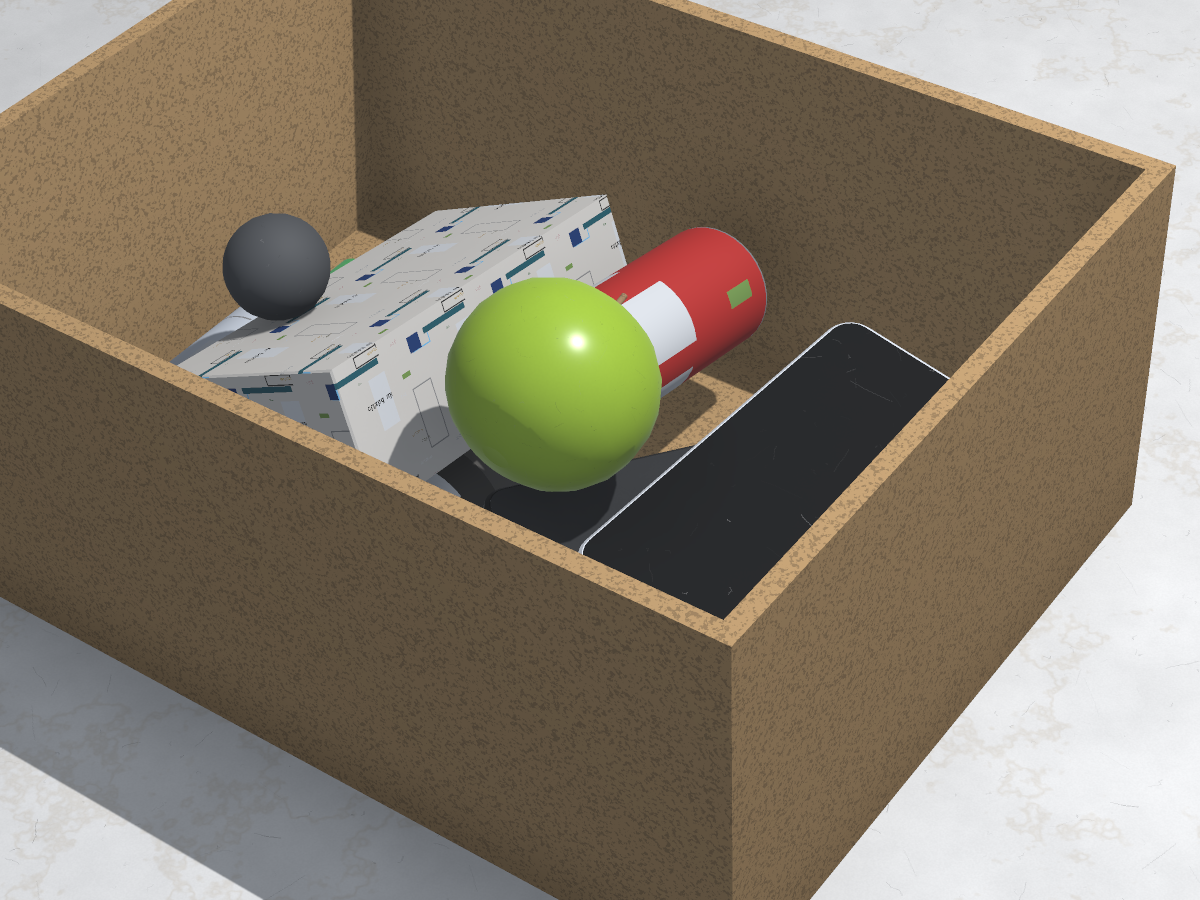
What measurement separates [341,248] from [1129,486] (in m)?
0.390

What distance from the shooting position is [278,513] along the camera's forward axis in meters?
0.903

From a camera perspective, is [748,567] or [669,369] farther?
[669,369]

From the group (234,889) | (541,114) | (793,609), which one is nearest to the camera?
(793,609)

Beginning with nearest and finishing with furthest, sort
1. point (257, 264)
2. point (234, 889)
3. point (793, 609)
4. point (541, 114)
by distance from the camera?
point (793, 609) → point (234, 889) → point (257, 264) → point (541, 114)

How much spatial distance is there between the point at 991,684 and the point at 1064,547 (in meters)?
0.064

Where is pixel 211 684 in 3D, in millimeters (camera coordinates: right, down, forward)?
(-149, 90, 1002)

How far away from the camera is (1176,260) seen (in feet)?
3.962

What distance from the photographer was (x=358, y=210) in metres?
1.239

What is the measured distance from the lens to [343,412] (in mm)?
970

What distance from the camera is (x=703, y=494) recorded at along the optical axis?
970 millimetres

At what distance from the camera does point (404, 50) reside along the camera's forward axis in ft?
3.878

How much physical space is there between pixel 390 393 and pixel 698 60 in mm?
203

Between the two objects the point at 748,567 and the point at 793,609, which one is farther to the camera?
the point at 748,567

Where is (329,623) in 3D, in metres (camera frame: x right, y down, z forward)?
(-0.095, 0.061, 0.924)

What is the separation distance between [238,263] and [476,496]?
131 millimetres

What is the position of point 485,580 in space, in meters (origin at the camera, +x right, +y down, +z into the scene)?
(-0.037, 0.042, 0.851)

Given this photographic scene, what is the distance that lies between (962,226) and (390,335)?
234 millimetres

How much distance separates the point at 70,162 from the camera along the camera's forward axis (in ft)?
3.475

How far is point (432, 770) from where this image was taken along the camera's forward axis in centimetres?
93.9

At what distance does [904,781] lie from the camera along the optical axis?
972mm

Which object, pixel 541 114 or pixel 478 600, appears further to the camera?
pixel 541 114

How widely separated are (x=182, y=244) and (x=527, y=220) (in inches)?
6.26
